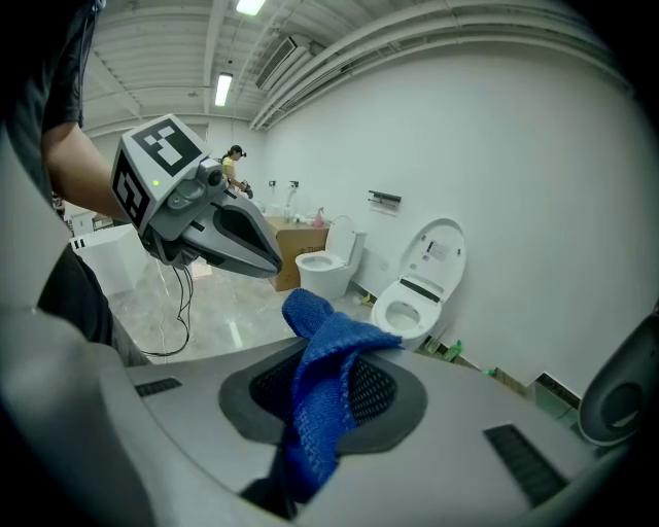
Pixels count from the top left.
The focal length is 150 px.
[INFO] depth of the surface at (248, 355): 7.1 centimeters.
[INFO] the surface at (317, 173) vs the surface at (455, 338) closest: The surface at (455, 338).
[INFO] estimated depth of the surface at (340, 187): 168.5 centimeters.
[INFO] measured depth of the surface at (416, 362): 6.4 centimeters.
